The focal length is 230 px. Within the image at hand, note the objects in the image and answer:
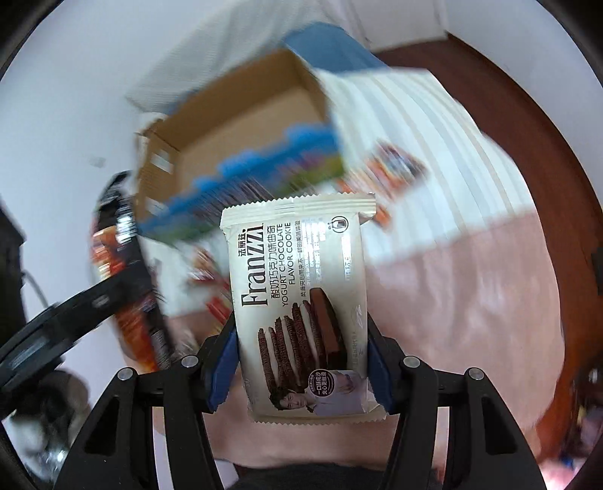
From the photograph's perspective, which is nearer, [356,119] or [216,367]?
[216,367]

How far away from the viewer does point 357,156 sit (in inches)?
12.68

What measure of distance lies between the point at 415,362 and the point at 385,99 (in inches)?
16.79

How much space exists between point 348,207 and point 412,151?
11.75 inches

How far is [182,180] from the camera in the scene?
0.471m

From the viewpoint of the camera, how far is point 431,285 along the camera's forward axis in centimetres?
27.7

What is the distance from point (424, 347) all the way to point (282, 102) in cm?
52.3

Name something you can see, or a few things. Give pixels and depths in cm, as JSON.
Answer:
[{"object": "cookie packet", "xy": [302, 305], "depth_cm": 9.7}, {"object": "pink blanket", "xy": [471, 294], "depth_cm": 25.7}]

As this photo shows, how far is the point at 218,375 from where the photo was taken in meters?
0.075

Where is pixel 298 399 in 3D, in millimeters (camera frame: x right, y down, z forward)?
(-2, 68, 93)

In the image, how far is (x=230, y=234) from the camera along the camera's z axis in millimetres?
104

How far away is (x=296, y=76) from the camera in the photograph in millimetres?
378

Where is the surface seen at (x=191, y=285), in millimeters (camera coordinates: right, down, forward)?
(-227, 62, 433)

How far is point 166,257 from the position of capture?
474 mm

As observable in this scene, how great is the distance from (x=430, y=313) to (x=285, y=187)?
0.904 feet

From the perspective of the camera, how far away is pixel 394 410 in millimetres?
64

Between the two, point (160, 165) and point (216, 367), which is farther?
point (160, 165)

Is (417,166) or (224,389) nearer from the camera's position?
(224,389)
